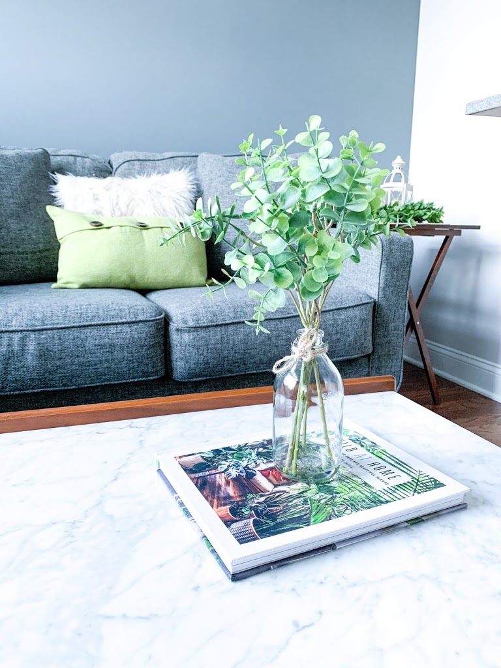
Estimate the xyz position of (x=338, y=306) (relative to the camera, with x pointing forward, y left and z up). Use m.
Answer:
(1.60, -0.25, 0.08)

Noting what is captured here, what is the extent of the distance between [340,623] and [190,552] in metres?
0.17

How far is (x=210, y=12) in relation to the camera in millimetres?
2336

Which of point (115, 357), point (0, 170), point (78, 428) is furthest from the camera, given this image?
point (0, 170)

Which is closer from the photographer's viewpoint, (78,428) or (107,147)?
(78,428)

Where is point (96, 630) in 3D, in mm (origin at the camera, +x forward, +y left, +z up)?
(476, 130, -249)

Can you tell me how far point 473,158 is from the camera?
92.0 inches

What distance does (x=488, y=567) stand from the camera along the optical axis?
1.85 feet

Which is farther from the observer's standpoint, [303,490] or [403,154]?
[403,154]

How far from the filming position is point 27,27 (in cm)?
209

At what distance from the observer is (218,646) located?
46cm

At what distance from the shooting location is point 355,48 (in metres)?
2.61

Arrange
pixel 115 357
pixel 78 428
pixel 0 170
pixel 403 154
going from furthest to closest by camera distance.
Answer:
pixel 403 154, pixel 0 170, pixel 115 357, pixel 78 428

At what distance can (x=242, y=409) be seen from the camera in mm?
1001

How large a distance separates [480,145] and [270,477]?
2.04 metres

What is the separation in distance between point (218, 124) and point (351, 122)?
66cm

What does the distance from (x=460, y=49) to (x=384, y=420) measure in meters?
2.05

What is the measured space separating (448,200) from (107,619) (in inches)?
94.3

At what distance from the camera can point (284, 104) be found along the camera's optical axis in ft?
8.32

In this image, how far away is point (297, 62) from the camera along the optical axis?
2.52 metres

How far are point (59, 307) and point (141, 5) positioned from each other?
1.48 meters

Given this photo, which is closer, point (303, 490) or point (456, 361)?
point (303, 490)

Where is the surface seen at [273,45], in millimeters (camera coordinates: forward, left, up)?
(2469, -101, 1257)
